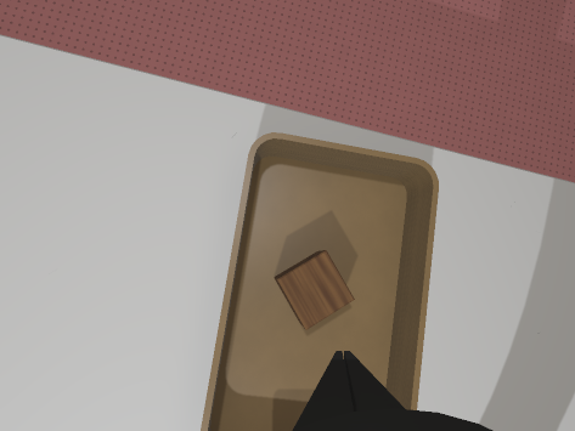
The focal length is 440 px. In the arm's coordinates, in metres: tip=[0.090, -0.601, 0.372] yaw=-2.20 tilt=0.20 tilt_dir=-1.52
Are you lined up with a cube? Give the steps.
Cube: at (314, 288)
Going straight down, the gripper lands at: (279, 294)
Offset right in the image ~ 0.028 m
Offset up in the image ~ 0.009 m
Image right, in the arm's axes = (cos(yaw), sin(yaw)) = (cos(-2.20), sin(-2.20)) = (-0.589, -0.808)
Image up, in the arm's axes = (-sin(yaw), cos(yaw)) = (0.808, -0.589)
Move = offset right * image right + offset up * image up = 0.028 * (-0.589, -0.808) + 0.009 * (0.808, -0.589) = (-0.009, -0.028) m
Goal = tip + move = (0.090, -0.601) + (-0.009, -0.028) = (0.081, -0.629) m
Length of the move = sqrt((-0.009)**2 + (-0.028)**2) = 0.029 m
Lined up (within 0.02 m)? 0.029 >= 0.02, so no
